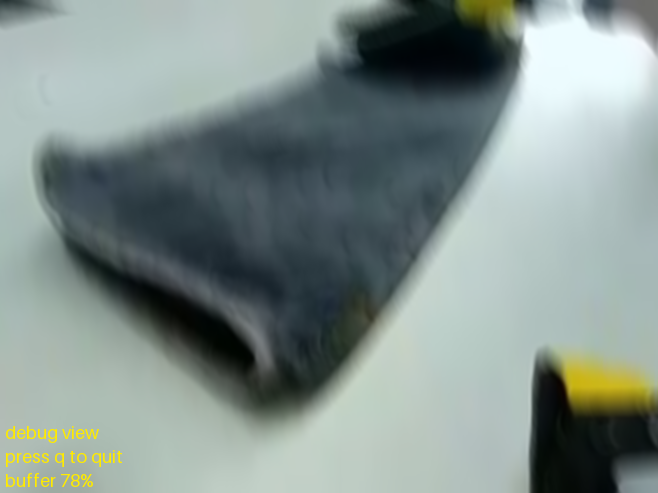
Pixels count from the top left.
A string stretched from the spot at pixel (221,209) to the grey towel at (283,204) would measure 3.1 centimetres.
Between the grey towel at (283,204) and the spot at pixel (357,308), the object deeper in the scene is the grey towel at (283,204).
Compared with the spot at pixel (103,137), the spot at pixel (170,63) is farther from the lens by 14.8 centimetres.
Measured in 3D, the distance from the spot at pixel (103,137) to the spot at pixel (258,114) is 11.3 centimetres.
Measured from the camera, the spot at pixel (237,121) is 31.0 centimetres away.
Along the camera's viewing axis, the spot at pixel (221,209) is 21.4 centimetres out.
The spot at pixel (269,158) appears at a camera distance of 27.1 centimetres.
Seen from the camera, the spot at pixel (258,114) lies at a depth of 32.3 centimetres.
